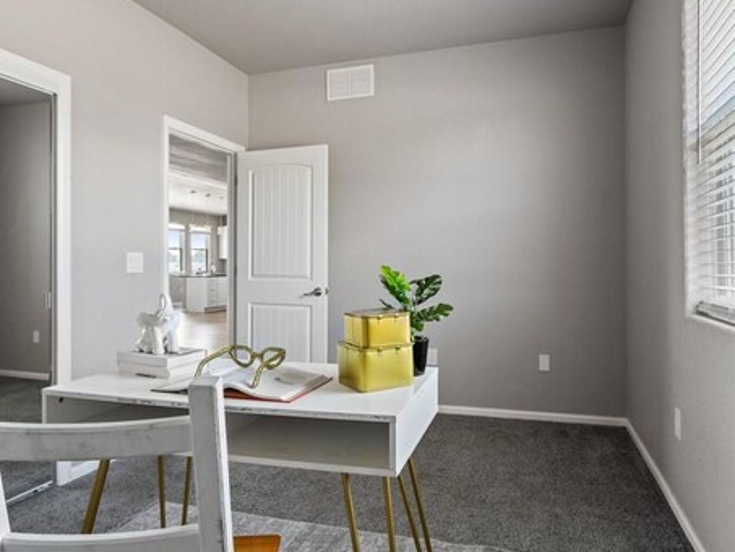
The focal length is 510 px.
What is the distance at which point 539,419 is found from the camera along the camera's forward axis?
11.7 ft

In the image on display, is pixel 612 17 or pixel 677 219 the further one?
pixel 612 17

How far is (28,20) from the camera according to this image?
254 centimetres

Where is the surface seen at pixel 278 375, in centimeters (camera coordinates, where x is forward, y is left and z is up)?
(142, 24, -27)

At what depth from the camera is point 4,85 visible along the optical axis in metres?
2.47

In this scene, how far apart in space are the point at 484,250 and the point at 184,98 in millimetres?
2349

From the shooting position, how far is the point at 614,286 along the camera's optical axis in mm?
3431

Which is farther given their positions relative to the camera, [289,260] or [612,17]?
[289,260]

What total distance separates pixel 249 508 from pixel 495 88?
3125 mm

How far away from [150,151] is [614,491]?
3209 mm

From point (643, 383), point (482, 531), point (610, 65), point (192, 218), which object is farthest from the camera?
point (192, 218)

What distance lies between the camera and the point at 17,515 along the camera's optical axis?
2334 mm

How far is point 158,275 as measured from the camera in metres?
3.26

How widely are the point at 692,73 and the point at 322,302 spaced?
2692 millimetres

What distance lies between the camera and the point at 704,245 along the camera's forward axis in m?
1.95

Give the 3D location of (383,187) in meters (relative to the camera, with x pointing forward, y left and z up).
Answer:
(3.98, -0.13, 0.68)

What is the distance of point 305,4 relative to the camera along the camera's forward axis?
126 inches

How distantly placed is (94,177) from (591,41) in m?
3.27

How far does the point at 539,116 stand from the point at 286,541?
3.08 m

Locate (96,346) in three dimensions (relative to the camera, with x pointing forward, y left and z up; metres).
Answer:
(2.90, 1.48, -0.39)

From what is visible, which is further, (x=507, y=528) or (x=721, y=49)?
(x=507, y=528)

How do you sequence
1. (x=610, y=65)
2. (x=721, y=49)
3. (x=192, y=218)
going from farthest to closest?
(x=192, y=218), (x=610, y=65), (x=721, y=49)

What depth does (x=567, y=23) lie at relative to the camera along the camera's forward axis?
11.1ft
